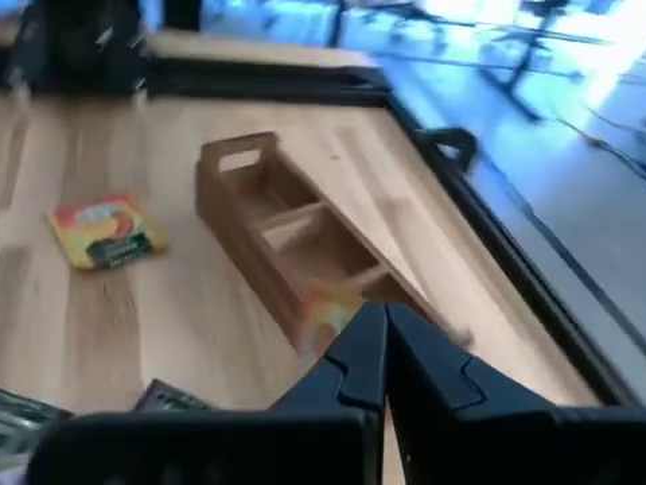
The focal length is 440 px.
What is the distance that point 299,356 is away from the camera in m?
0.305

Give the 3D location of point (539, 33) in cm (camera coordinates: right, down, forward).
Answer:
(150.7, -146.0, 294.6)

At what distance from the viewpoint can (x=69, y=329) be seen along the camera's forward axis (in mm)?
288

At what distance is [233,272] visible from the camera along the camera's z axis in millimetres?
347

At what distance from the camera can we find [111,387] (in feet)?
0.876

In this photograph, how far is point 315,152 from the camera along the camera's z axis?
489mm

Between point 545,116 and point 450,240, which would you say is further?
point 545,116

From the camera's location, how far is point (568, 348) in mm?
349

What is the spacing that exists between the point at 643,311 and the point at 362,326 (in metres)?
2.180

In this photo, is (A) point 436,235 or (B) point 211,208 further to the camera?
(A) point 436,235

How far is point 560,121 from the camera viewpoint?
2.965 meters

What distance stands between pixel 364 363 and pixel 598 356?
0.344 meters

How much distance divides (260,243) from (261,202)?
0.326 feet

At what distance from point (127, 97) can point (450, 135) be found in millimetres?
366

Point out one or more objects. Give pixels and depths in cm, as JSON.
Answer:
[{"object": "yellow sachet", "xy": [108, 232], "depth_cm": 34.9}, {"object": "tray", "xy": [300, 249], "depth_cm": 37.0}]

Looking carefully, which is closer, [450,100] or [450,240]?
[450,240]

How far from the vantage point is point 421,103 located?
8.887 ft

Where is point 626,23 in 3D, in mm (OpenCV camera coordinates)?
(2600, -1876, 3567)
